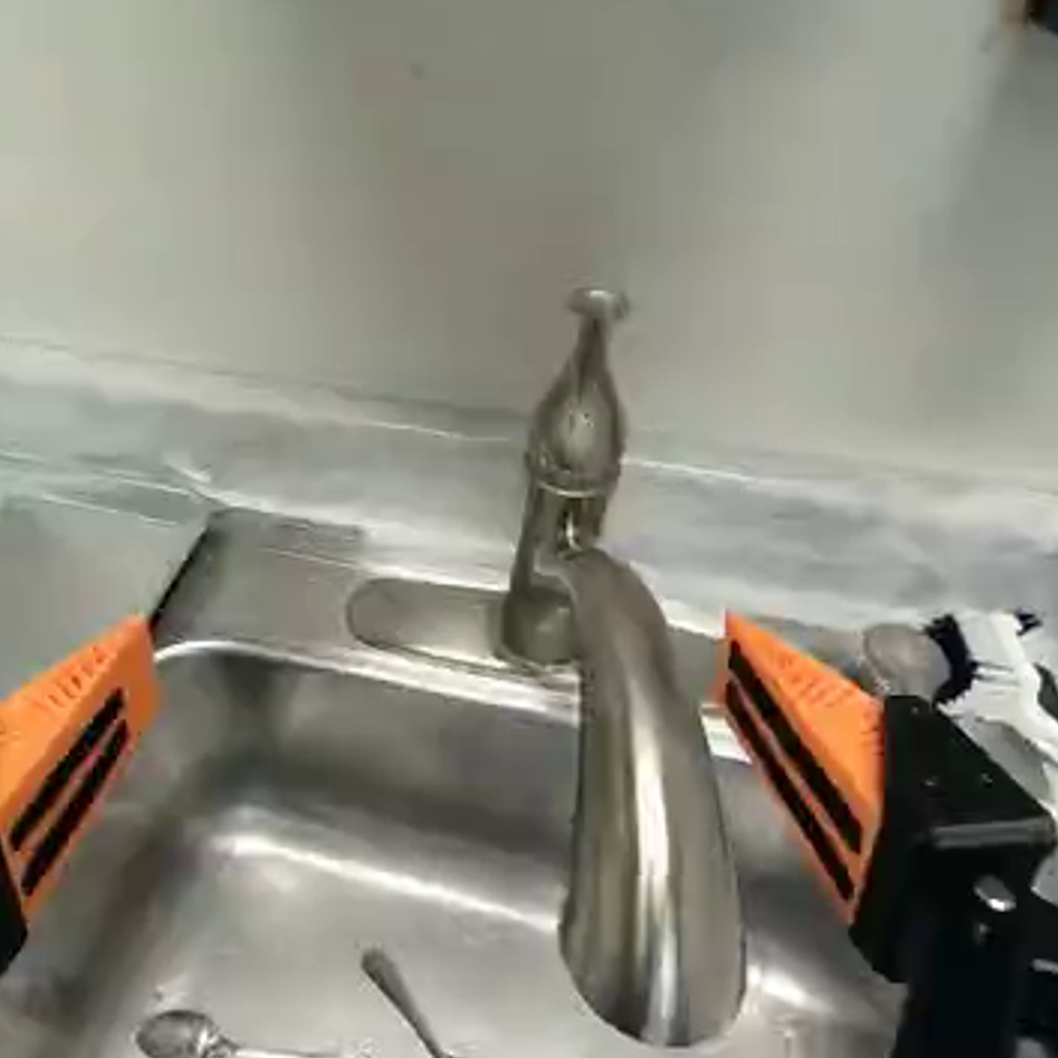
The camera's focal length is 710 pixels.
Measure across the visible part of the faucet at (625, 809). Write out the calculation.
Real size: about 23.6 cm
Opposite edges: (546, 393), (671, 1044)
Size in pixels = sqrt((671 - 546)^2 + (1044 - 393)^2) = 663 px
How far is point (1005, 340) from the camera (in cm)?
35.5
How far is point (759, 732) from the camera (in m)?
0.159
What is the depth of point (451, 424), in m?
0.464
